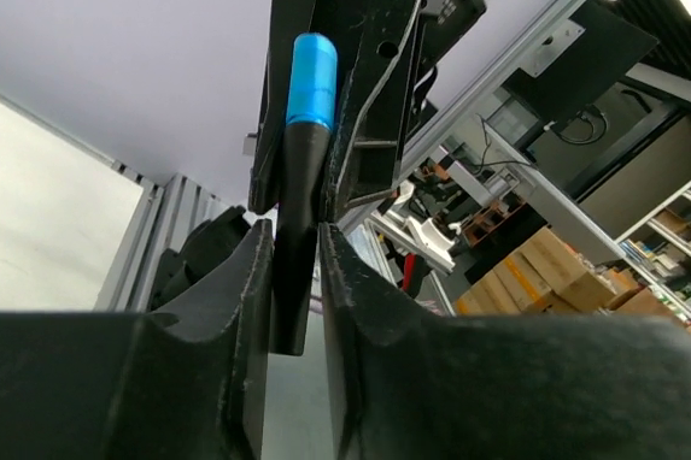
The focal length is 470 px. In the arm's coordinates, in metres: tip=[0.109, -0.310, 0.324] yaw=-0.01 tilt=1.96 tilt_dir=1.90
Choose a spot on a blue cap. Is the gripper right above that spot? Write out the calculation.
Blue cap: pixel (314, 57)
Going straight down, the gripper lands at: (300, 236)
Gap right in the picture ~ -0.028 m (as if seen from straight overhead; perspective puts the point's pixel right of the landing spot)
Gap up in the picture ~ 0.044 m
Picture right, in the arm's axes = (cos(yaw), sin(yaw)) = (cos(-0.01), sin(-0.01)) = (1.000, -0.010)
Picture up, in the arm's axes = (-sin(yaw), cos(yaw)) = (0.010, 1.000)
Move = gap right * picture right + gap up * picture up = -0.028 * (1.000, -0.010) + 0.044 * (0.010, 1.000) = (-0.028, 0.044) m
New position = tip + move = (0.109, -0.310) + (-0.028, 0.044) = (0.081, -0.266) m
Distance to move = sqrt((-0.028)**2 + 0.044**2) = 0.052 m
Lined up (within 0.02 m)? 0.052 >= 0.02, so no
